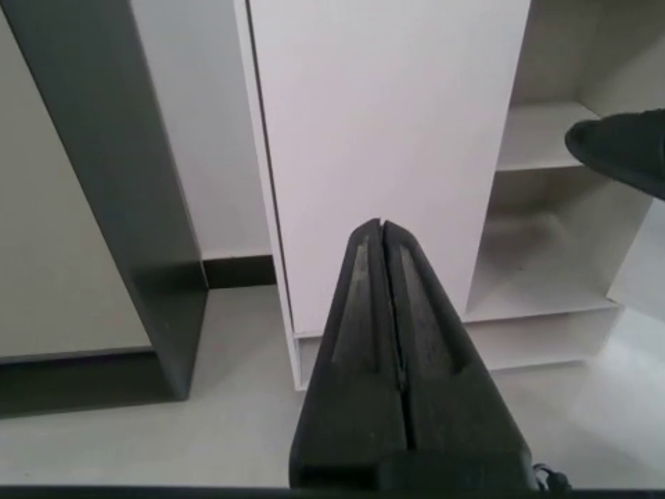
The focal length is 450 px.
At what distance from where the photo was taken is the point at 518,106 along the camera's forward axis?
2.355ft

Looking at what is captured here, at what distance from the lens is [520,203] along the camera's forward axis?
0.85m

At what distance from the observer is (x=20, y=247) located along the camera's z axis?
51.1cm

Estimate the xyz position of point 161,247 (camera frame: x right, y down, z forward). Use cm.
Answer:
(-24.9, -0.3, 66.7)

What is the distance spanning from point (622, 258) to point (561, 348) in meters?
0.19

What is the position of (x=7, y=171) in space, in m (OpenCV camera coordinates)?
(-0.324, -0.078, 0.458)

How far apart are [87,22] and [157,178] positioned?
230 millimetres

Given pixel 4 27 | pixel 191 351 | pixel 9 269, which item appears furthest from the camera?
pixel 191 351

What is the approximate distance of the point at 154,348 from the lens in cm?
63.1

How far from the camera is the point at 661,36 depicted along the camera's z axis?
55.3 cm

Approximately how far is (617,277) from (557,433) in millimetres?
249

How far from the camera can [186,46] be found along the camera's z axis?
26.17 inches

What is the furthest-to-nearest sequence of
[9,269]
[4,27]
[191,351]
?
[191,351], [9,269], [4,27]

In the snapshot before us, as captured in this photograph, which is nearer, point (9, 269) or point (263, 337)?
point (9, 269)

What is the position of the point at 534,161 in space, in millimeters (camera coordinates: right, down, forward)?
(262, -114, 579)

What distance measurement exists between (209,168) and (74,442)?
46.8 cm

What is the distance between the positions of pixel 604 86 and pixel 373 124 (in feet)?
1.43

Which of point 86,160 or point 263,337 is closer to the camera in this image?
point 86,160

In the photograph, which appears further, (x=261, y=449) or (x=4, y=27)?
(x=261, y=449)

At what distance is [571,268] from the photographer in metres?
0.72

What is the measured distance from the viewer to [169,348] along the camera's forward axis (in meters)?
0.66

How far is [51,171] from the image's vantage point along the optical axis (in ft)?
1.51

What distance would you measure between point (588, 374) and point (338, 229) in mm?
525
